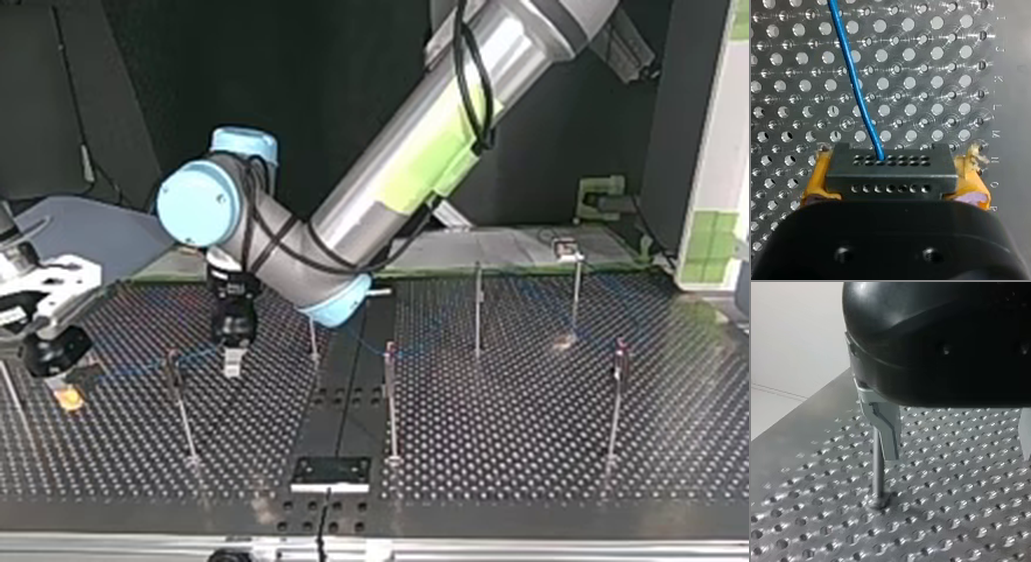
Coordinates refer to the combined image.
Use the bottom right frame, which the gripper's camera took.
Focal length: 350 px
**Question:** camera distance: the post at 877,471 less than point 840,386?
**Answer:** Yes

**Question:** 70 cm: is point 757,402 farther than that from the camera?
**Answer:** Yes

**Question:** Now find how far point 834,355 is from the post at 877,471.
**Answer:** 127.5 cm

